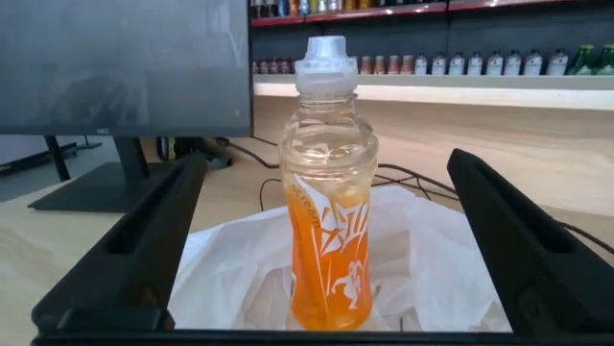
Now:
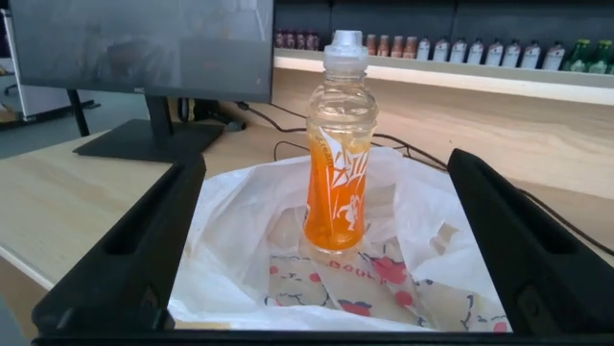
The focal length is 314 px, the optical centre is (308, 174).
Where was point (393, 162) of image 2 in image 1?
[404, 205]
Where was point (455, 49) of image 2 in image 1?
[453, 64]
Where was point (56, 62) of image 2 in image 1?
[9, 107]
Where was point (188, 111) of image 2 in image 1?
[168, 149]
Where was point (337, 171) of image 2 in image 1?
[326, 233]
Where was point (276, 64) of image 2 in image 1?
[257, 92]
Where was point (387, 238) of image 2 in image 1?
[404, 309]
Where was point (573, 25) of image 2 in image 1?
[572, 32]
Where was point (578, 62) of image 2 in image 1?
[584, 69]
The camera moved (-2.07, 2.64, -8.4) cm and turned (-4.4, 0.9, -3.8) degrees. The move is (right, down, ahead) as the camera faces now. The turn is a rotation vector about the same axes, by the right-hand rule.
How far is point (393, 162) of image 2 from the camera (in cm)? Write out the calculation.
Same point in image 1: (404, 205)
Lens distortion: small
Corrected for the turn = (404, 205) rotated by (4.4, -0.9, 3.8) degrees = (397, 187)
Shift in y = 187 − 162 = 25 px
Pixels from centre = 187 − 174 = 13 px
Depth = (focal length × move down − pixels from centre × move ahead) / shift = (314 × 2.64 − 13 × (-8.4)) / 25 = (828.96 − (-109.2)) / 25 = 938.16 / 25 = 37.5 cm
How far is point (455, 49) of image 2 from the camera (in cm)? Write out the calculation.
Same point in image 1: (453, 64)
Lens distortion: small
Corrected for the turn = (453, 64) rotated by (4.4, -0.9, 3.8) degrees = (459, 47)
Shift in x = 459 − 455 = 4 px, too small to triangulate
Depth by eye ≈ 169.3 cm
